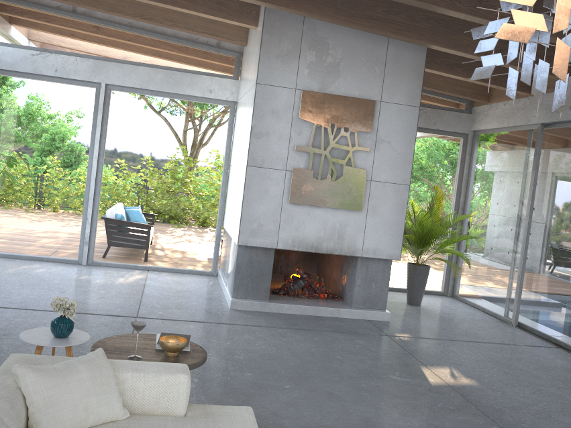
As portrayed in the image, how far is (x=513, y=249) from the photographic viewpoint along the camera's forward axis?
27.2 feet

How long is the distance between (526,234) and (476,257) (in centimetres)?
132

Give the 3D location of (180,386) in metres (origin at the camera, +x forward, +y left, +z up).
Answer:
(3.22, 0.56, -0.93)

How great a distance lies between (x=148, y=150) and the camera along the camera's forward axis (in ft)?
29.0

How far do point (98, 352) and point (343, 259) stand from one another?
5225 millimetres

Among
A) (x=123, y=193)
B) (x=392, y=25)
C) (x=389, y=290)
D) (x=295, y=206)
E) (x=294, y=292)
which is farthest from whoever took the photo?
(x=389, y=290)

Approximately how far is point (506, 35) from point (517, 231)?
7.21m

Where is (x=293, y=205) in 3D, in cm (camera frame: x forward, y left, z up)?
(712, -10, 10)

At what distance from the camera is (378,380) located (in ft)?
16.8

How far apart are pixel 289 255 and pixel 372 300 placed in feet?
6.87

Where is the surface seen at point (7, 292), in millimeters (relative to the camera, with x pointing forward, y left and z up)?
(6568, 3076, -873)

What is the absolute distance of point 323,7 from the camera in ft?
20.9

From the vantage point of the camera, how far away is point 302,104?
7.00 meters

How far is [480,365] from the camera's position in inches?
236

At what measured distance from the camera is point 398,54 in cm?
721

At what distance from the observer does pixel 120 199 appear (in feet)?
29.0

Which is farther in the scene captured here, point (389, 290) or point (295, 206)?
point (389, 290)

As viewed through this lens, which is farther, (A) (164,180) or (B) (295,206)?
(A) (164,180)

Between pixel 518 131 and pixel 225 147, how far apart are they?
4.26 m

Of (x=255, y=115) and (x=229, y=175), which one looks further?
(x=229, y=175)

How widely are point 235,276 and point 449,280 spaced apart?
4.26 m

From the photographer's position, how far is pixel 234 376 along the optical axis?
4.79 meters

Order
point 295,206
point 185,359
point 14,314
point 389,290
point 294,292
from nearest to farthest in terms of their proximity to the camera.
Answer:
point 185,359 → point 14,314 → point 295,206 → point 294,292 → point 389,290
